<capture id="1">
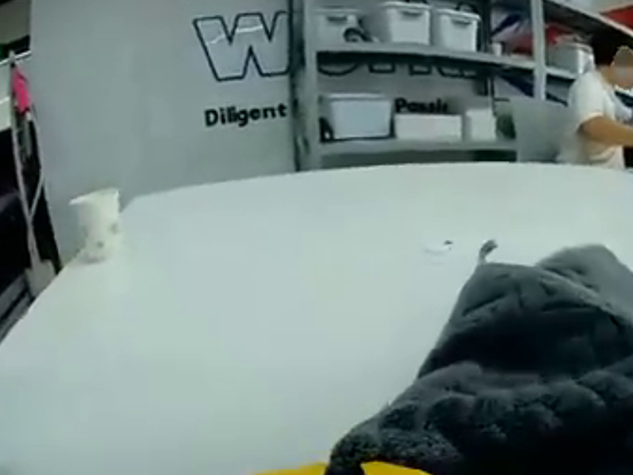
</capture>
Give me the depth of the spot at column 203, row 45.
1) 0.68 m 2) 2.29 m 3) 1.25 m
2) 2.29 m
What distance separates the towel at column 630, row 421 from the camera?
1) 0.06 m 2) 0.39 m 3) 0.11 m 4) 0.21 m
3) 0.11 m
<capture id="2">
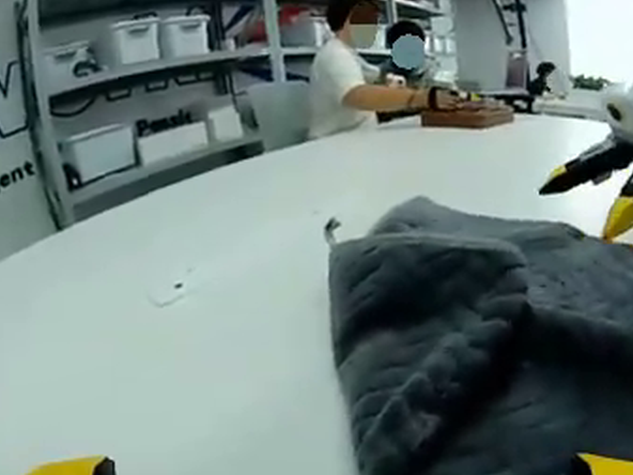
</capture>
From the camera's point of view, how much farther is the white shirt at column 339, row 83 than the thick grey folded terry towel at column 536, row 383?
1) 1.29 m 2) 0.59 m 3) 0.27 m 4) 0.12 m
1) 1.29 m
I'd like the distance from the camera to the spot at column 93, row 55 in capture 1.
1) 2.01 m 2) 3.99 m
1) 2.01 m
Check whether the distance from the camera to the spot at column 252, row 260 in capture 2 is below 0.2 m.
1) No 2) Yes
1) No
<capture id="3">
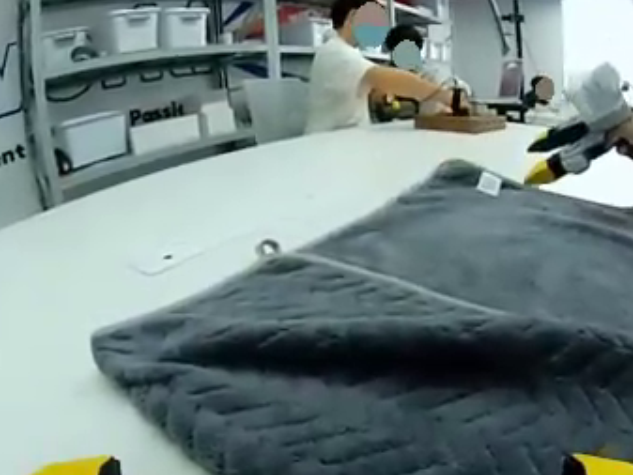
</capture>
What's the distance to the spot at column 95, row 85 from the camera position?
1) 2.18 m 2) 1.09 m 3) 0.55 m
1) 2.18 m
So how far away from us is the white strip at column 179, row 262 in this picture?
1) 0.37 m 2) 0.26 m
1) 0.37 m
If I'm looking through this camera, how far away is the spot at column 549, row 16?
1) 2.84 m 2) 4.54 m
2) 4.54 m
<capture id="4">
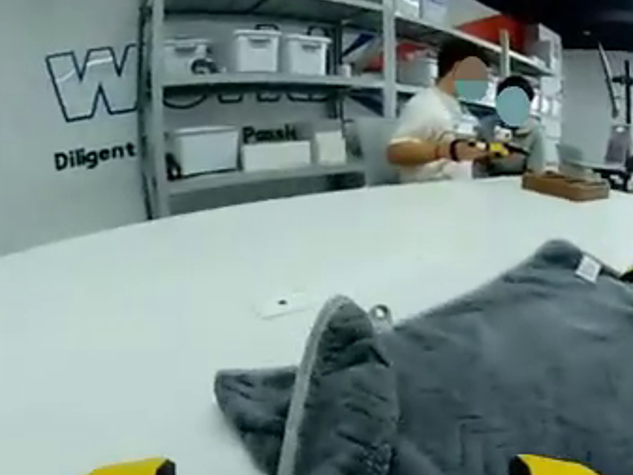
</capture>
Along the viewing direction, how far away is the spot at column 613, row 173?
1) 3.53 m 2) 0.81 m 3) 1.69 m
3) 1.69 m
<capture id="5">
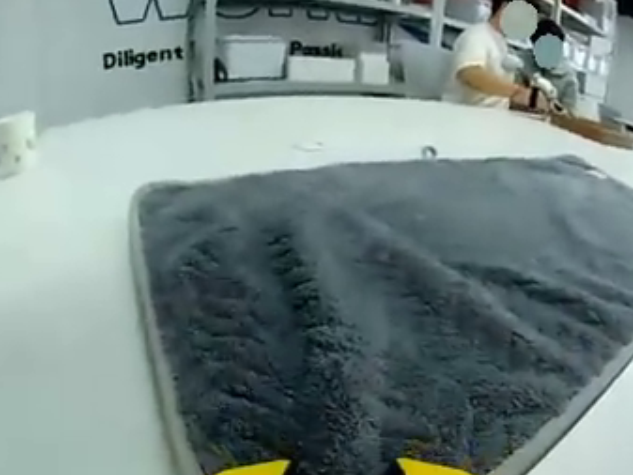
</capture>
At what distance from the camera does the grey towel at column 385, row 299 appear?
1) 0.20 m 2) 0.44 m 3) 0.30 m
1) 0.20 m
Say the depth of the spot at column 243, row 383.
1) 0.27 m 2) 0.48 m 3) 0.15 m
3) 0.15 m
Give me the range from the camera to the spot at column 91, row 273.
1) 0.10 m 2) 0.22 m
2) 0.22 m
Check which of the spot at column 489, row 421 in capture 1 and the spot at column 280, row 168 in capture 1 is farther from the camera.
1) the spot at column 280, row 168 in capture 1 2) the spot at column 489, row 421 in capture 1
1) the spot at column 280, row 168 in capture 1
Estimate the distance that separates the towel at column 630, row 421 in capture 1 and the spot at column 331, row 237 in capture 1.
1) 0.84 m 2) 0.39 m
2) 0.39 m
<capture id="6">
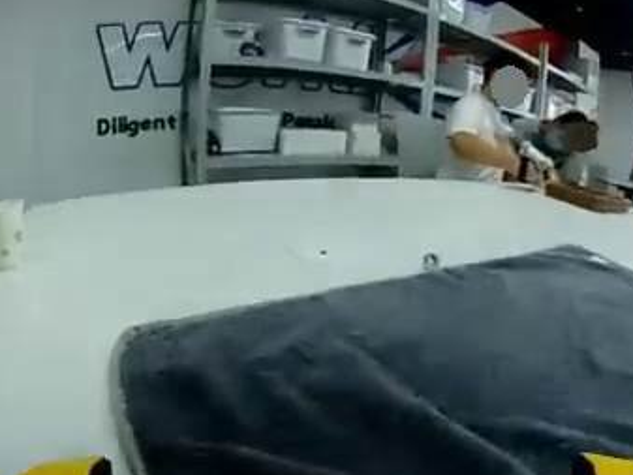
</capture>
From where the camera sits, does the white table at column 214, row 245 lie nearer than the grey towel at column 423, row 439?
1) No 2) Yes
1) No
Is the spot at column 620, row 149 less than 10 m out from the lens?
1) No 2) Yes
2) Yes
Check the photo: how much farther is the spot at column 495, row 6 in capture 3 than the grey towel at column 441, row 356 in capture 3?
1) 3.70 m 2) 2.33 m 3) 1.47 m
3) 1.47 m
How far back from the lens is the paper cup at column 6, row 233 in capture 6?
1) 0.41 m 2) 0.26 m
1) 0.41 m
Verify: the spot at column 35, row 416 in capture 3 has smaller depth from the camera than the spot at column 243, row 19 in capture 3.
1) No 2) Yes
2) Yes
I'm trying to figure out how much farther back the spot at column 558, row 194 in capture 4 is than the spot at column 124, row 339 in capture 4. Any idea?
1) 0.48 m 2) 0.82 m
2) 0.82 m
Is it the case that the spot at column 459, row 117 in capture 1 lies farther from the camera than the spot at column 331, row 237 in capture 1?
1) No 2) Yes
2) Yes
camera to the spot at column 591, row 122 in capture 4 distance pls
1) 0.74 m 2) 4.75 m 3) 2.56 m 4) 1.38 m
2) 4.75 m
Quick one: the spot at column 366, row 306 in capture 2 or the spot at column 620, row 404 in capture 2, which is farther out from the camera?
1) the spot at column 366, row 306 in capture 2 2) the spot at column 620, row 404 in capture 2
1) the spot at column 366, row 306 in capture 2
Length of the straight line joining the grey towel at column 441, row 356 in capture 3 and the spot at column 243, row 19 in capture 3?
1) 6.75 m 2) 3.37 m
2) 3.37 m
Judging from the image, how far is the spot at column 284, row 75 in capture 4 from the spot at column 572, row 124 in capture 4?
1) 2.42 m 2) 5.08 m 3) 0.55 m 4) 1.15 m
2) 5.08 m
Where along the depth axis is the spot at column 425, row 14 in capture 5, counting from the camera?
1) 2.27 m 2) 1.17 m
1) 2.27 m
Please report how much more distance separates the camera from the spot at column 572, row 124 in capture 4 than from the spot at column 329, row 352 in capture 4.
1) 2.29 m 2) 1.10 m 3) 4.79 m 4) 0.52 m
3) 4.79 m
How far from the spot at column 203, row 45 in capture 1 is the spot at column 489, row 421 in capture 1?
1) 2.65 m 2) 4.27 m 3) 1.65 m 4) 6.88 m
1) 2.65 m
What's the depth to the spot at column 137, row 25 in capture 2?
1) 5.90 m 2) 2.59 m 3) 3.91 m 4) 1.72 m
4) 1.72 m
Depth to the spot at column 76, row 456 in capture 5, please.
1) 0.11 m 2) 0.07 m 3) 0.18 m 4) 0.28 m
1) 0.11 m
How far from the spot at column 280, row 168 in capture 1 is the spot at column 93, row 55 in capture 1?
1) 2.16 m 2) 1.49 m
2) 1.49 m
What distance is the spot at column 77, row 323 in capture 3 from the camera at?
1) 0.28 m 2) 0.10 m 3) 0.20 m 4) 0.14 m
1) 0.28 m
